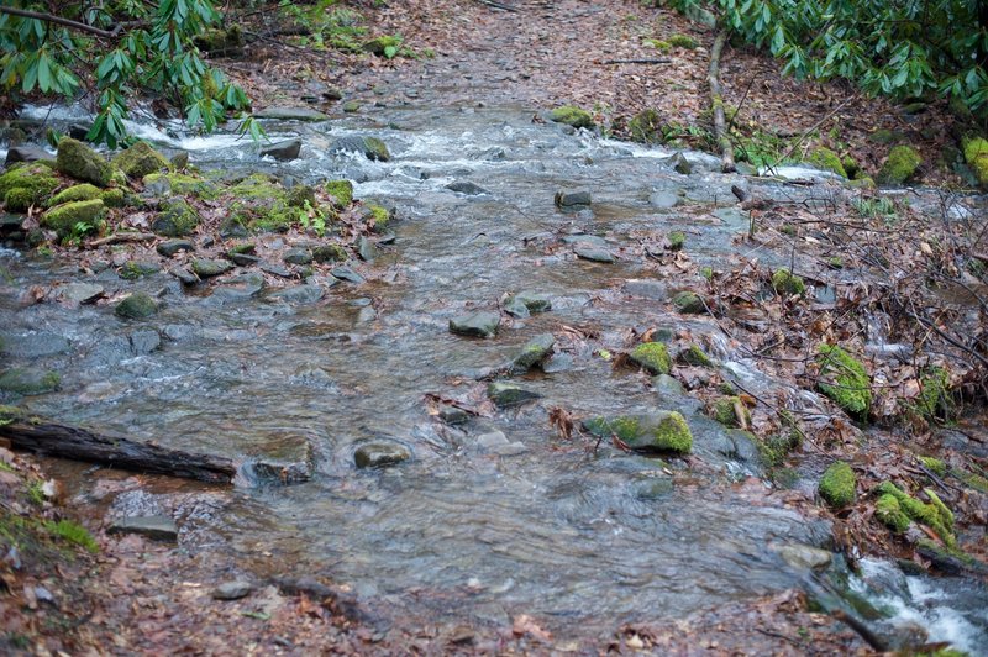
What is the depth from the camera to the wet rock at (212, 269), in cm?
689.1
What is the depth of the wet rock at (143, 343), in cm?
566.4
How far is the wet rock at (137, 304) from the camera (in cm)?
607.4
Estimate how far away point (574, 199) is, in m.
9.281
